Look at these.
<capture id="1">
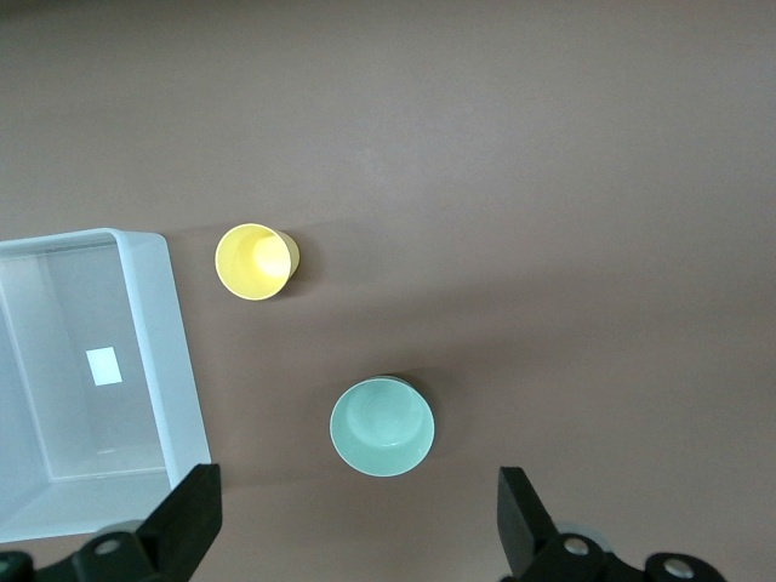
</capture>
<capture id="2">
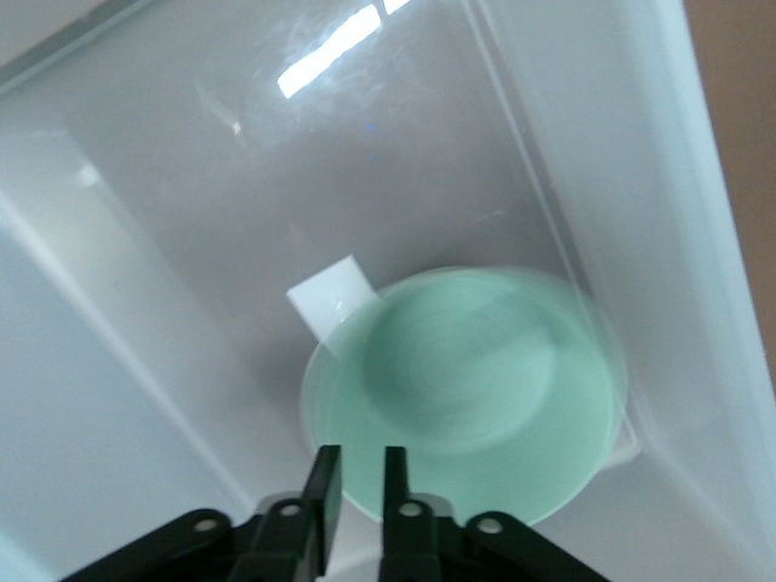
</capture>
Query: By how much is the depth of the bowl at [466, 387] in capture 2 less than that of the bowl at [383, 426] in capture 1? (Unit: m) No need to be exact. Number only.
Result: 0.35
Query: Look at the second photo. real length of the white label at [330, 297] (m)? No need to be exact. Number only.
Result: 0.04
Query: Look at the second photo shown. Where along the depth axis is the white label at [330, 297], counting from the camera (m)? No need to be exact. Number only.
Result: 0.22
